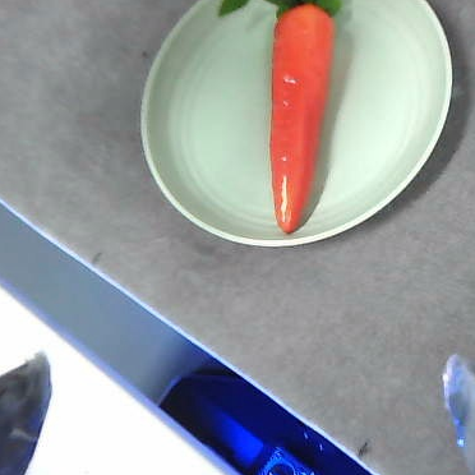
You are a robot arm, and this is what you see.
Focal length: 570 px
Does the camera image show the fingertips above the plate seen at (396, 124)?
No
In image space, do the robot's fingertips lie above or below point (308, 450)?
Above
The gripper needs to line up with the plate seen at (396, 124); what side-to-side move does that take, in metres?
Right by 0.090 metres
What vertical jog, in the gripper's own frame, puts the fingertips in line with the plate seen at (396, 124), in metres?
Up by 0.022 metres
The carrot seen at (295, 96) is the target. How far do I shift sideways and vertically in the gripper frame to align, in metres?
Right by 0.026 metres, then up by 0.040 metres
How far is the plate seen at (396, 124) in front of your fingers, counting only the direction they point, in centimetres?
Approx. 25.0 centimetres
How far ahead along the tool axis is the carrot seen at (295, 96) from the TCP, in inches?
Approx. 9.5 inches
